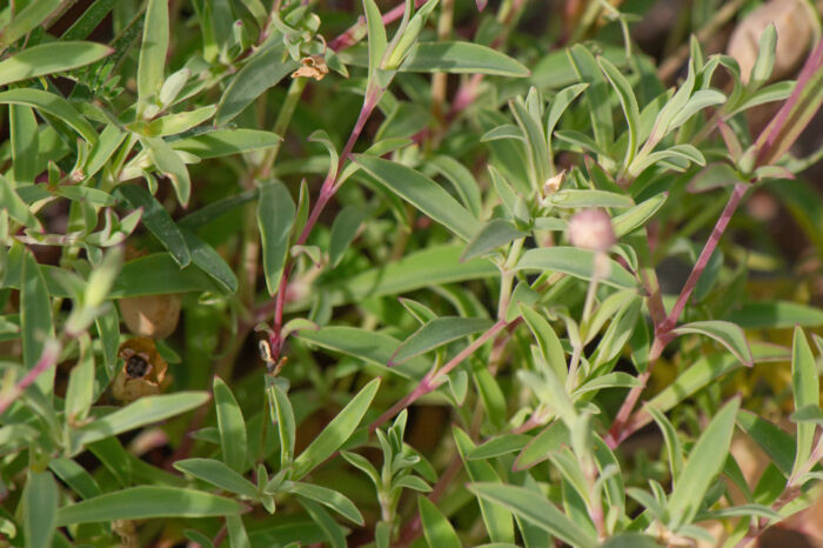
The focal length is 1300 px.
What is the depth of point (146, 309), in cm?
19.6
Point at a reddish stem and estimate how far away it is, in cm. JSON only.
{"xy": [670, 321], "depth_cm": 18.8}
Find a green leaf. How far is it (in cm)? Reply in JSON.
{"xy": [147, 505], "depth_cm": 16.5}
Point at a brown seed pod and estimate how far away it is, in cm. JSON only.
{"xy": [140, 371], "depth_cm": 19.7}
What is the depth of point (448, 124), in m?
0.238
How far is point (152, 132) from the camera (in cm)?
17.8
